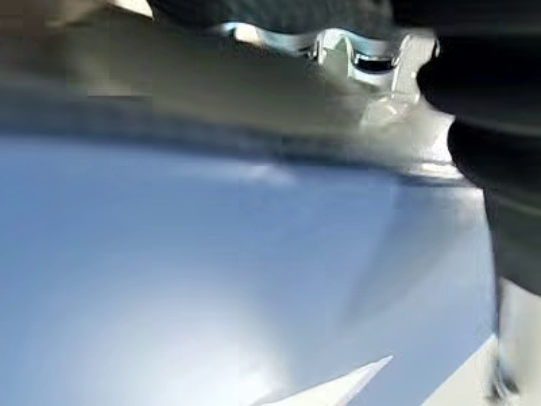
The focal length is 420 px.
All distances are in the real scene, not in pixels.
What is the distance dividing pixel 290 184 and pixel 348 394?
0.119 meters

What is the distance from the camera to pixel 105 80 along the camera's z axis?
7.5 cm

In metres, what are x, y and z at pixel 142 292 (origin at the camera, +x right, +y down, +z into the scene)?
(-0.030, 0.021, 0.103)

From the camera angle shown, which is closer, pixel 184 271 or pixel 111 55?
pixel 111 55

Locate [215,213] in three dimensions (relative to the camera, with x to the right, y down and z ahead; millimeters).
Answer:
(-12, 3, 94)

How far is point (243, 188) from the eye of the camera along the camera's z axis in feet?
0.293

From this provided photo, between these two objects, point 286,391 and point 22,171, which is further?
point 286,391

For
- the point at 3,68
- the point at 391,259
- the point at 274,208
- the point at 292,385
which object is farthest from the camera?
the point at 292,385

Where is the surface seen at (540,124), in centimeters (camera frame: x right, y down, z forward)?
(3.8, -1.1, 5.7)

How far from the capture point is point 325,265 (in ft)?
0.378

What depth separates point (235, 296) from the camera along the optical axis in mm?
115

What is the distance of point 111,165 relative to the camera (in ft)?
0.252

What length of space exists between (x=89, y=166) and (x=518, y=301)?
0.100 meters

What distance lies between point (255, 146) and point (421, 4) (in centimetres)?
3.6

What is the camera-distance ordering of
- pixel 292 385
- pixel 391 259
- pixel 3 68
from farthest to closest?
pixel 292 385
pixel 391 259
pixel 3 68

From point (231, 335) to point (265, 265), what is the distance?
30 mm

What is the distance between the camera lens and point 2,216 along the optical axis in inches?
3.16

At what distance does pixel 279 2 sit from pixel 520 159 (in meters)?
0.052

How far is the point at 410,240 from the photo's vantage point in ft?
0.389

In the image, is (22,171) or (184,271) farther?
(184,271)

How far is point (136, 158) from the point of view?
0.253ft

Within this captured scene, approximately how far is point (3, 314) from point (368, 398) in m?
0.144

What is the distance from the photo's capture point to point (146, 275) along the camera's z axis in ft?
0.329
